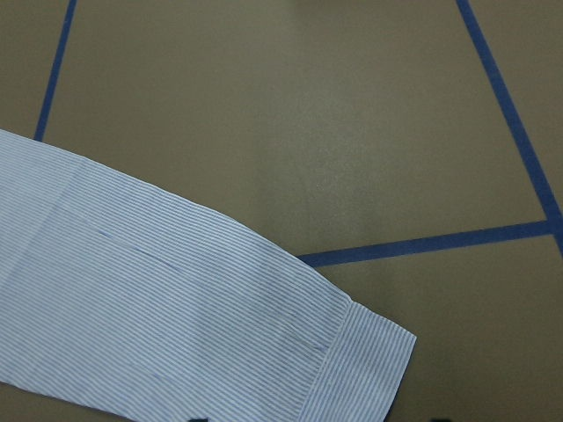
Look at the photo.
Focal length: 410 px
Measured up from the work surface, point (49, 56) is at 0.000 m.
